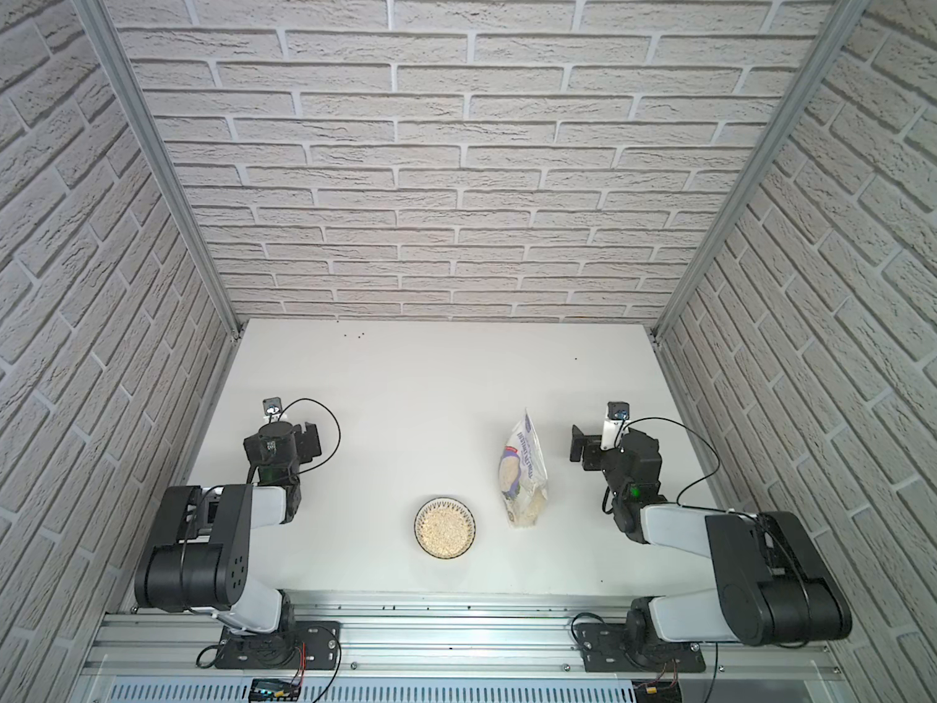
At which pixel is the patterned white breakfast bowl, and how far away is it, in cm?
(444, 527), 83.0 cm
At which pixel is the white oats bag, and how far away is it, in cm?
(522, 472), 81.2 cm
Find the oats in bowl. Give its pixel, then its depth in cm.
(444, 529), 82.8 cm
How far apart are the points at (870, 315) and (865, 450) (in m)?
0.20
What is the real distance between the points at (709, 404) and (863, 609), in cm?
47.1
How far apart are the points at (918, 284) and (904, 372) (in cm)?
12.1
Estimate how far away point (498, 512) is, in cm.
90.8
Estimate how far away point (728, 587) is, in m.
0.47
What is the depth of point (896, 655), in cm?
64.1
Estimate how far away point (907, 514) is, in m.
0.62
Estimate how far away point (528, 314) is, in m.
1.23
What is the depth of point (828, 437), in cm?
74.3
